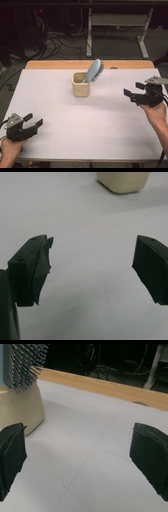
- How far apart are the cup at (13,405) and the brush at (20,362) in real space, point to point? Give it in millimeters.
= 81
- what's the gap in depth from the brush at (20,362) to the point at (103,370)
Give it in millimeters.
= 1726
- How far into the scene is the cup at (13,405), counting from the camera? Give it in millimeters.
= 251
